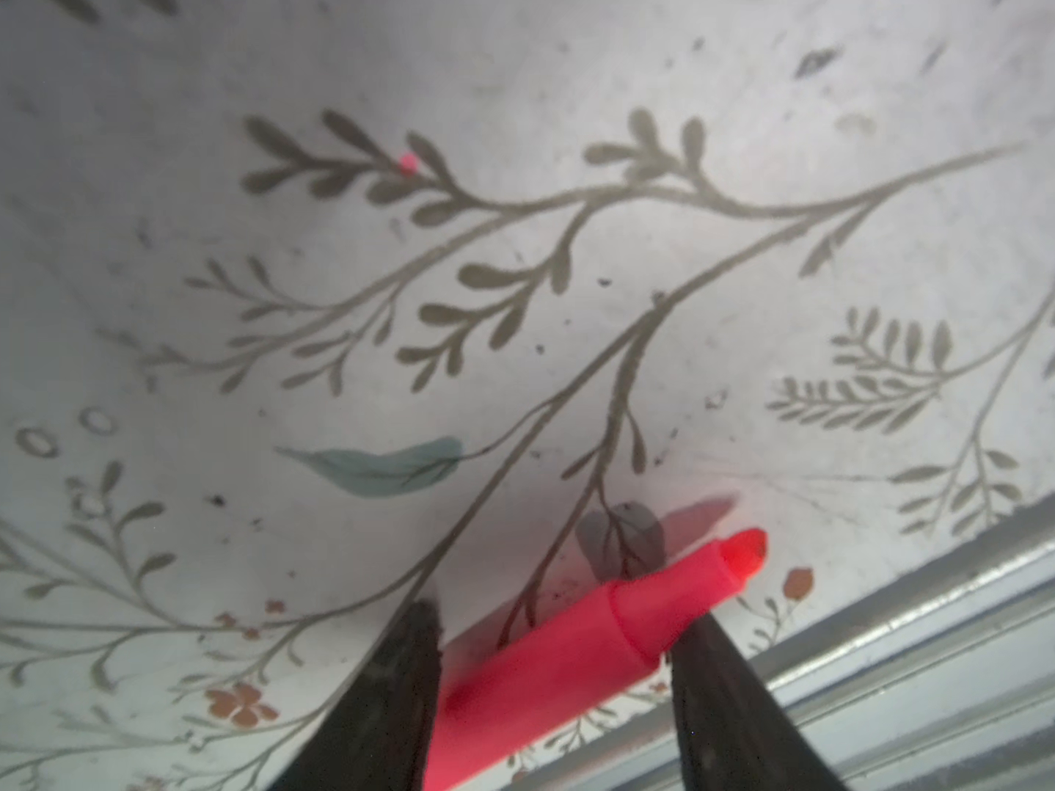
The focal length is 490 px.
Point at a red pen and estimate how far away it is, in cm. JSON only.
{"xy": [596, 649], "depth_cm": 8.4}
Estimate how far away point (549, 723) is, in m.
0.090
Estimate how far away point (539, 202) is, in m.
0.061
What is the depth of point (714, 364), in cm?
7.1
